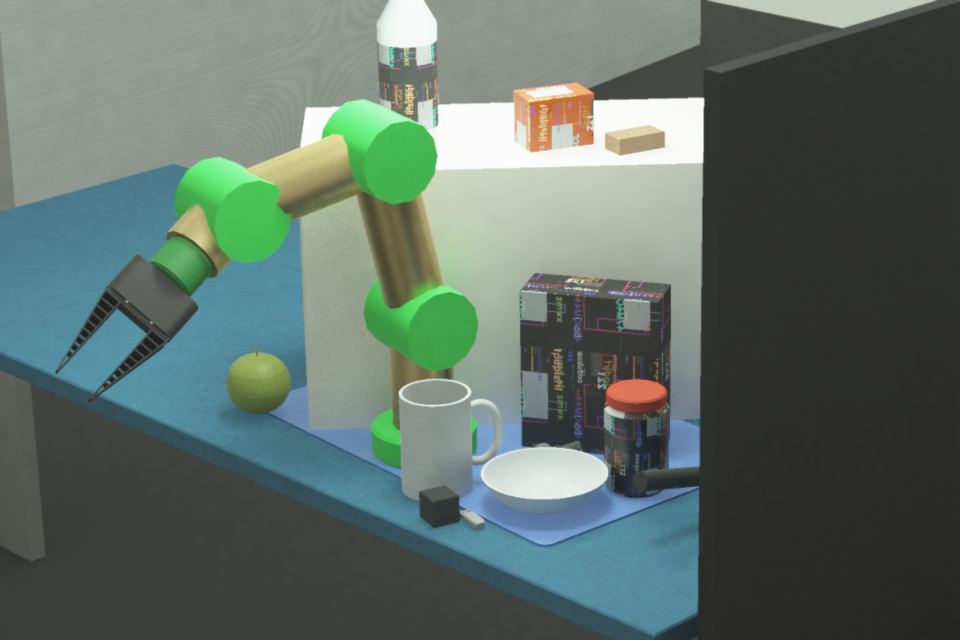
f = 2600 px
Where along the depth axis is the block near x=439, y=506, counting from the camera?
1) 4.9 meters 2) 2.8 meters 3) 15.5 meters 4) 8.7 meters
2
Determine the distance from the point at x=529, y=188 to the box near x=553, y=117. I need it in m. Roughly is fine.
0.1 meters.
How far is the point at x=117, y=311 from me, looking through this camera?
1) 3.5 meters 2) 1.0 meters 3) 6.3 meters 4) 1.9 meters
1
